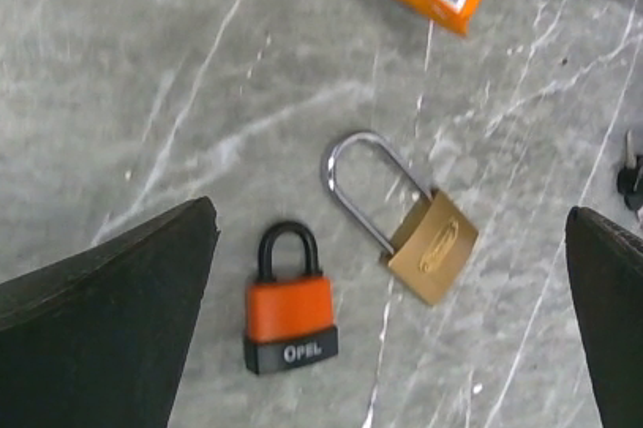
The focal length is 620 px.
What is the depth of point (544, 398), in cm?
45.3
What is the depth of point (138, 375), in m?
0.109
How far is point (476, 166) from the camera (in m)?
0.405
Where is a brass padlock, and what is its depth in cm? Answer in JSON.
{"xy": [427, 251], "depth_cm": 36.1}
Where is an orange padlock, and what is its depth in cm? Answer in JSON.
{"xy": [291, 330], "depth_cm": 30.3}
